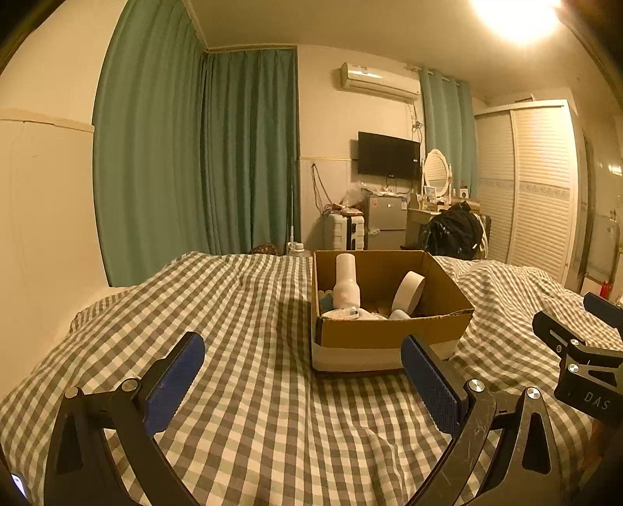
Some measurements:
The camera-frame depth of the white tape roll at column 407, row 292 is 37.1 cm.
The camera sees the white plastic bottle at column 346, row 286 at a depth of 35.8 cm.
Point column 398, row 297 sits 38.0 cm from the camera.
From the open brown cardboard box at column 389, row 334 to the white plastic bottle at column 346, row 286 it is 11.8 cm.
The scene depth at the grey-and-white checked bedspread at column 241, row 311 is 37.5 cm.
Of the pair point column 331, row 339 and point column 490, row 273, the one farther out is point column 490, row 273.
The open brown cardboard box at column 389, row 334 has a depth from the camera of 25.6 cm.
